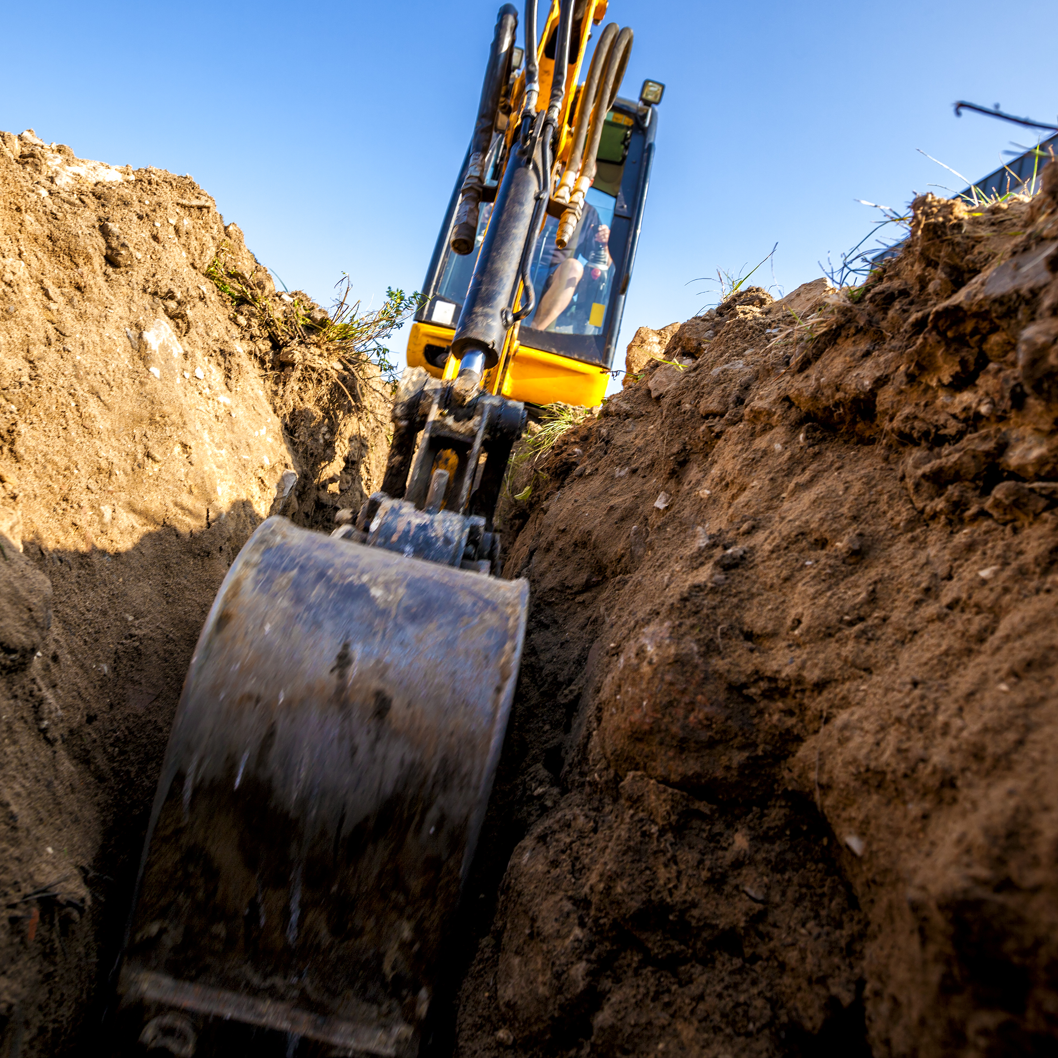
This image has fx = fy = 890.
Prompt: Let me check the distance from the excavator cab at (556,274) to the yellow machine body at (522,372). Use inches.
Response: About 21.4 in.

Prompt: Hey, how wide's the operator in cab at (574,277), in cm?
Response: I'd estimate 39.5 cm.

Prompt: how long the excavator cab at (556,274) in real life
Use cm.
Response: Looks like 174.6 cm.

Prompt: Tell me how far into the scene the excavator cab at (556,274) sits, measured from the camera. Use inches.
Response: It's roughly 185.2 in from the lens.

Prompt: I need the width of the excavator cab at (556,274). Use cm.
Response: I'd estimate 110.4 cm.

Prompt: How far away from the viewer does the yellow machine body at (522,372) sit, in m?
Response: Around 4.726 m.

